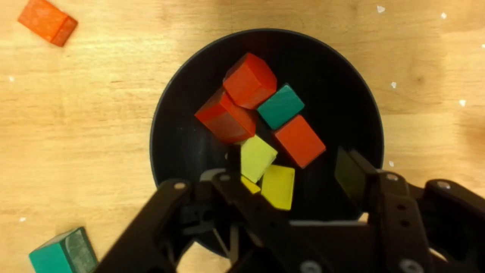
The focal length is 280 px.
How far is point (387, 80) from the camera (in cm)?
26.9
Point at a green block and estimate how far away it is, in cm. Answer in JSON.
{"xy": [280, 107], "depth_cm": 22.4}
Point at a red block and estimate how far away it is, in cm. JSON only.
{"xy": [250, 82], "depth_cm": 20.9}
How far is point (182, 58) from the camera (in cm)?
25.7
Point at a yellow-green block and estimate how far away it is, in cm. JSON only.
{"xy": [257, 158], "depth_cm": 22.6}
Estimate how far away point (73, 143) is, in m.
0.257
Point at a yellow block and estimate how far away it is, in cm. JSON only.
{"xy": [279, 186], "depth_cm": 23.5}
